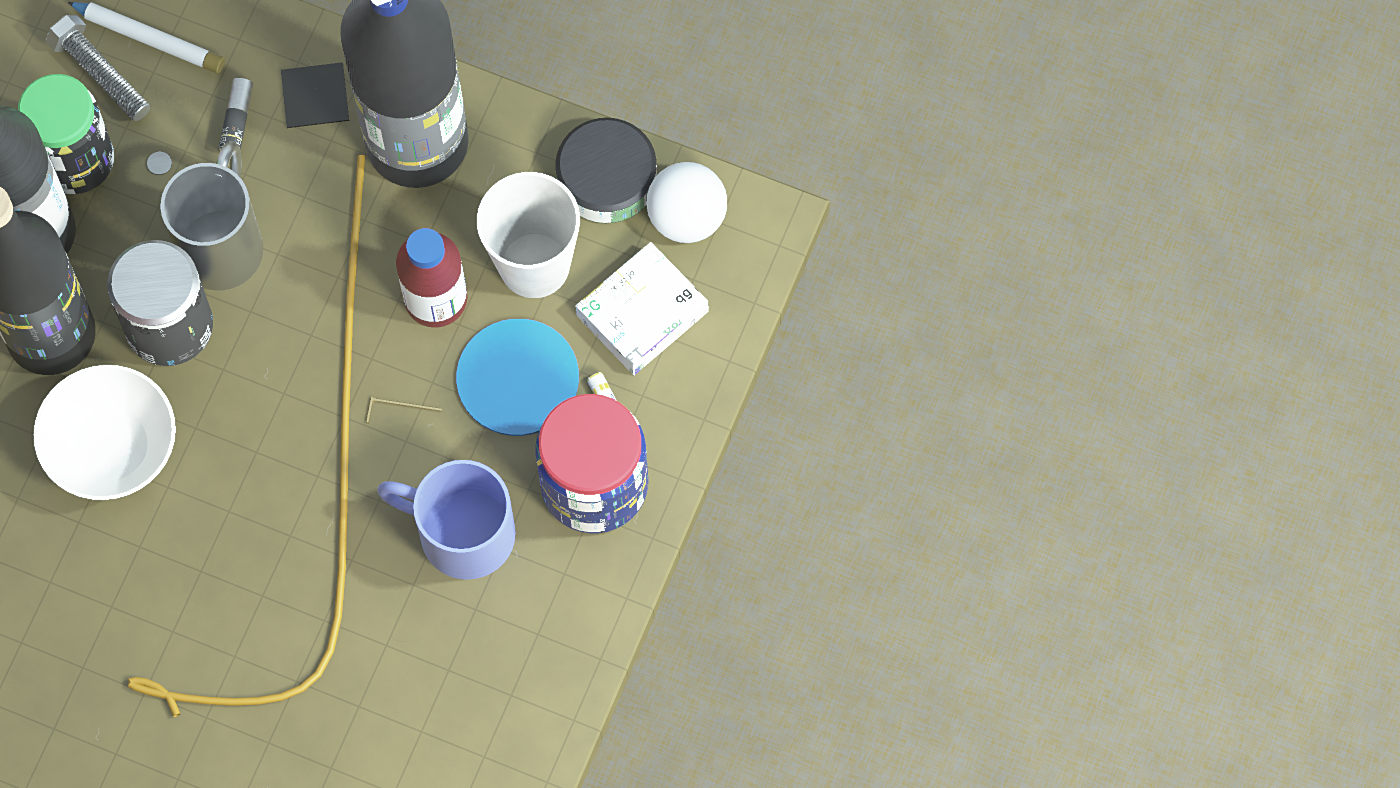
range to pixel <116, 19>: 3.69 m
camera depth of the tile @ <314, 95>: 3.67 m
pixel <561, 269> distance to camera: 3.56 m
